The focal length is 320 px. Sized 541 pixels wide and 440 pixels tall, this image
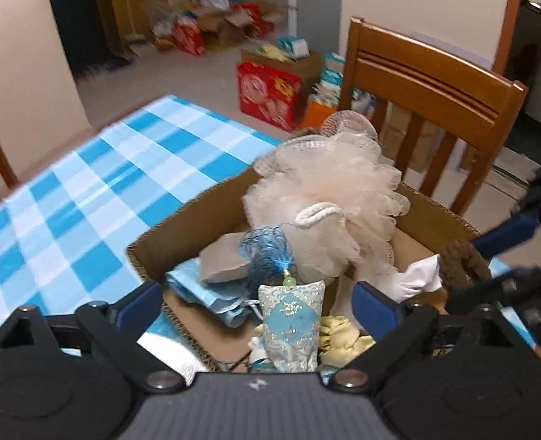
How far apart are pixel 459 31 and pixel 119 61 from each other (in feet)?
10.40

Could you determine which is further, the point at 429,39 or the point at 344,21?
the point at 344,21

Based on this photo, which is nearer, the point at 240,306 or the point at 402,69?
the point at 240,306

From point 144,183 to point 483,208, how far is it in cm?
159.6

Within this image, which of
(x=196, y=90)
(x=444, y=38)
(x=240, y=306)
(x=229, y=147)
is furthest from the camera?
(x=196, y=90)

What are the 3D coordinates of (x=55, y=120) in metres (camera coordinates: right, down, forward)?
(-1.379, -0.630, 1.647)

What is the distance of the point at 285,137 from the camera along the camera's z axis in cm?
179.8

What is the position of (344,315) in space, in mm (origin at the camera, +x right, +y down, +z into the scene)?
(63, 81, 257)

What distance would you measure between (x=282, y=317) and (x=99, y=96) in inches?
111.30

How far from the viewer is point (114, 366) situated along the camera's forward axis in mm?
63

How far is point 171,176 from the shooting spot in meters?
0.45

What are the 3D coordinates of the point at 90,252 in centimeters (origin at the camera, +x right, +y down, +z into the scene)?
(-22.6, 4.2, 35.7)

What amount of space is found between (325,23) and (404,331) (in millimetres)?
2200

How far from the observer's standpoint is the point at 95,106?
7.249 feet

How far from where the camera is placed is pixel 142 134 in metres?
0.52

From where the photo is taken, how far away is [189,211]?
0.30 meters

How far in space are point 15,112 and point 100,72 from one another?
163.9 cm

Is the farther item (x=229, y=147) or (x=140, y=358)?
(x=229, y=147)

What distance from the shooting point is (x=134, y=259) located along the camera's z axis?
260 mm

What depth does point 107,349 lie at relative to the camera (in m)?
0.07

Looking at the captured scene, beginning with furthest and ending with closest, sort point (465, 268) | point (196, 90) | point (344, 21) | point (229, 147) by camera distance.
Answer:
point (196, 90), point (344, 21), point (229, 147), point (465, 268)

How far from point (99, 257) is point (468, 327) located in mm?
384

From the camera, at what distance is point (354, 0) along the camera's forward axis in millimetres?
1382
